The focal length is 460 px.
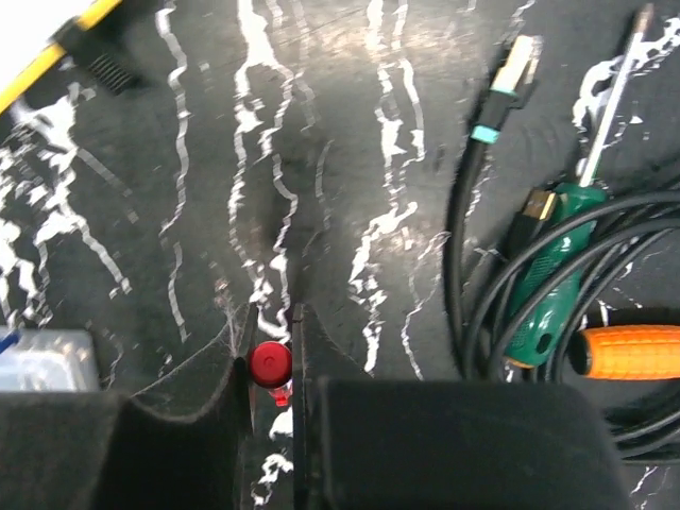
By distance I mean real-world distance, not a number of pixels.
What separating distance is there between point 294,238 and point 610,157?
0.489 feet

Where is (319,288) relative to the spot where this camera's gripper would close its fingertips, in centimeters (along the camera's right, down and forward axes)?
(1.0, -0.2, 8.5)

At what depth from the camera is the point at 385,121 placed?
0.209 metres

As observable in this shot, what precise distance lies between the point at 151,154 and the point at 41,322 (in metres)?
0.111

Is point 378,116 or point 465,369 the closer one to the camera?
point 378,116

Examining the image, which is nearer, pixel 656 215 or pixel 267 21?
pixel 267 21

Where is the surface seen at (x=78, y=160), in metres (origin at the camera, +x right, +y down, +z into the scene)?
(-0.123, -0.044, 0.206)

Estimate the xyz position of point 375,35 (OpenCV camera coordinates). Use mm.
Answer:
(15, -93, 197)

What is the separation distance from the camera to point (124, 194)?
21.2 cm

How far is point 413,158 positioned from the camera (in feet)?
0.705

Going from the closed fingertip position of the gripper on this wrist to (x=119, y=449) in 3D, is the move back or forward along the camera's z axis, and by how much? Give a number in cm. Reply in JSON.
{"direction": "back", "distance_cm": 10.2}

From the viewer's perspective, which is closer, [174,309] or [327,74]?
[327,74]

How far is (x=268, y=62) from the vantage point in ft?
0.650

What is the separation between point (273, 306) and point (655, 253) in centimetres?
18.8

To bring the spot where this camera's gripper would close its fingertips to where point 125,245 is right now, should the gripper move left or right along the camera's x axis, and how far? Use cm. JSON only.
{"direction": "left", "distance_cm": 8.6}

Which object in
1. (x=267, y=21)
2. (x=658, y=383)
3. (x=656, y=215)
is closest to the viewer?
(x=267, y=21)

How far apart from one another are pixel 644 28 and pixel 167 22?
0.198 m

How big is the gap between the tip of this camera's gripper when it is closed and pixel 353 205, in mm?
88

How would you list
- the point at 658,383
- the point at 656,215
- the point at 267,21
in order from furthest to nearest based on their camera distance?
1. the point at 658,383
2. the point at 656,215
3. the point at 267,21

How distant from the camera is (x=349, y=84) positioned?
0.666 ft

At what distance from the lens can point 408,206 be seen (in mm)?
222

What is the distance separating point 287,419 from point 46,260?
153 millimetres

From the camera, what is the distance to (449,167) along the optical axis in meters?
0.217

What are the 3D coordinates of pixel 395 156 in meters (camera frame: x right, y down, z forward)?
(0.025, -0.045, 0.214)

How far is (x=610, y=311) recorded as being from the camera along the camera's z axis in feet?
0.799

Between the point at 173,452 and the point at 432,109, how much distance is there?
18.3 cm

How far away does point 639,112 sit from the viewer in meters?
0.213
